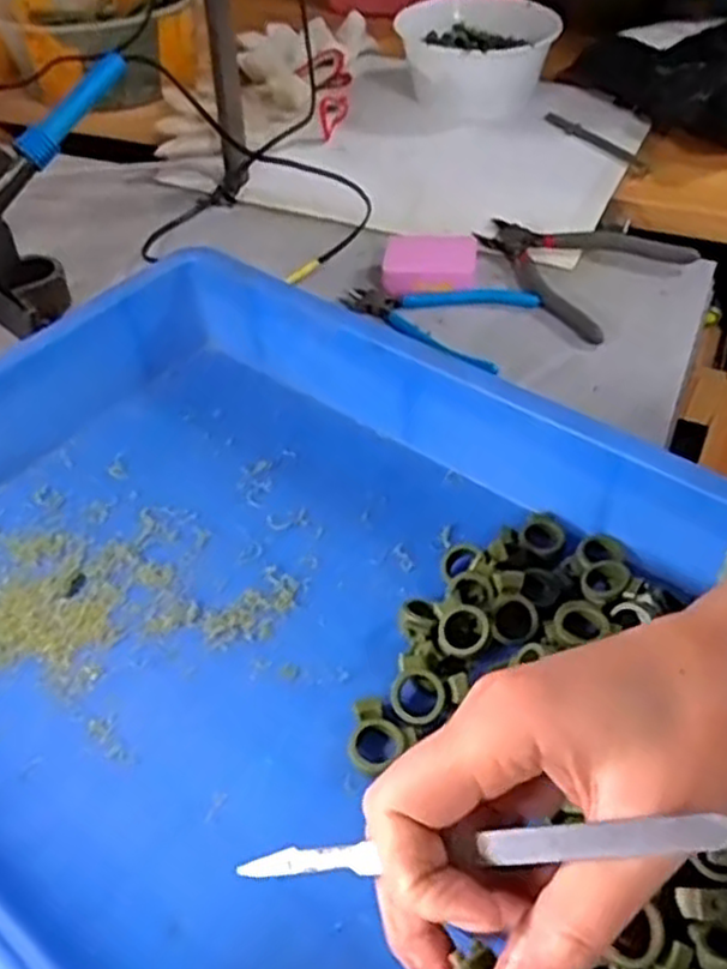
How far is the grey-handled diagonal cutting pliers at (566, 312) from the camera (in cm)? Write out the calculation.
Edges: (493, 221), (688, 264)
True size parallel to the image plane ≈ 16.8 cm
Apparent size = sqrt((688 - 493)^2 + (264 - 221)^2) = 200 px
Focal length ≈ 850 px
Depth = focal length * true size / apparent size = 850 * 16.8 / 200 = 71.4 cm
